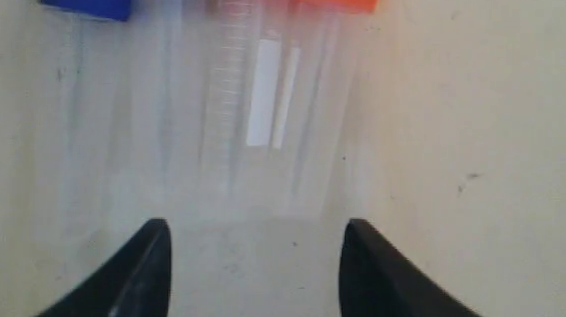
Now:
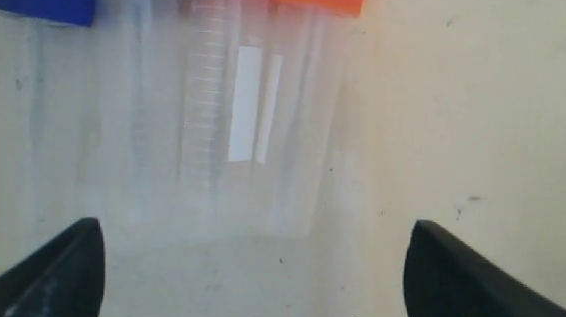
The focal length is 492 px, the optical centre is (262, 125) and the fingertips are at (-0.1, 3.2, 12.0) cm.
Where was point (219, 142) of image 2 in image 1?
[238, 128]
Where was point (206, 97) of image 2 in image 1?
[228, 86]
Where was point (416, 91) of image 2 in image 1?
[424, 81]
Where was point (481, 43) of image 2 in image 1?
[482, 34]
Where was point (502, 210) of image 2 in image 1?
[498, 186]
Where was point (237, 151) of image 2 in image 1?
[255, 136]
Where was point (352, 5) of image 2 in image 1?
[367, 2]
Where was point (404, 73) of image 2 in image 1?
[414, 65]
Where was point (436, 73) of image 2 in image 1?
[442, 64]
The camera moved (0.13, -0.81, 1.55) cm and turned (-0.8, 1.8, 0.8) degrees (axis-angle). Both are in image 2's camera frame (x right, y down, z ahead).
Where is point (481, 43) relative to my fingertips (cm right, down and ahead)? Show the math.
In image 1: (482, 34)
Lens distortion: small
Without the rotation = (482, 34) rotated by (0.8, -1.8, -0.8) degrees = (463, 25)
Shift in x = 463 - 481 = -18 px
Pixels from centre = 463 - 262 = 201 px
Depth = (focal length * move right - pixels from centre * move ahead) / shift = (492 * 0.13 - 201 * 1.55) / (-18) = (63.96 - 311.55) / (-18) = -247.59 / (-18) = 13.8 cm
Right of the camera = (x - centre x) * depth / focal length = (481 - 262) * 13.8 / 492 = 6.1 cm
Down from the camera = (y - centre y) * depth / focal length = (43 - 125) * 13.8 / 492 = -2.3 cm
From the fingertips = (right, down, depth) - fingertips = (6.1, -2.3, 13.8) - (-0.1, 3.2, 12.0) = (6.2, -5.5, 1.8) cm
Between the fingers? no
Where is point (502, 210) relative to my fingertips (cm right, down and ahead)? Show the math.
In image 1: (498, 186)
Lens distortion: small
Without the rotation = (498, 186) rotated by (0.8, -1.8, -0.8) degrees = (480, 175)
Shift in y = 175 - 210 = -35 px
Pixels from centre = 175 - 125 = 50 px
Depth = (focal length * move down - pixels from centre * move ahead) / shift = (492 * (-0.81) - 50 * 1.55) / (-35) = (-398.52 - 77.5) / (-35) = -476.02 / (-35) = 13.6 cm
Right of the camera = (x - centre x) * depth / focal length = (502 - 262) * 13.6 / 492 = 6.6 cm
Down from the camera = (y - centre y) * depth / focal length = (210 - 125) * 13.6 / 492 = 2.3 cm
From the fingertips = (right, down, depth) - fingertips = (6.6, 2.3, 13.6) - (-0.1, 3.2, 12.0) = (6.7, -0.9, 1.6) cm
Between the fingers? no
